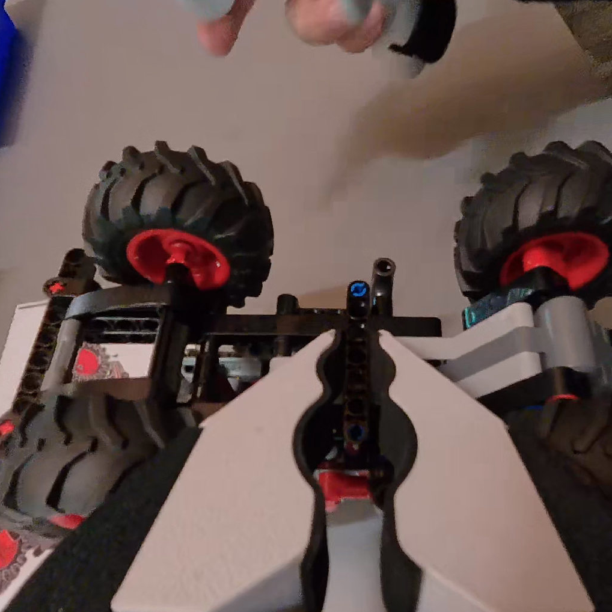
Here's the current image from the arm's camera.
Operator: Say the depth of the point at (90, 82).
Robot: About 44.8 cm.
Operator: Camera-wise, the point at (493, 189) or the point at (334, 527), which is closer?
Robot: The point at (493, 189).
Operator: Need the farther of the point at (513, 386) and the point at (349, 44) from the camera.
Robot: The point at (349, 44).
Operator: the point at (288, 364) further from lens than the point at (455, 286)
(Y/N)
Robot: N.
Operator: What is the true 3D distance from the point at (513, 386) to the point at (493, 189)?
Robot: About 5.8 cm.
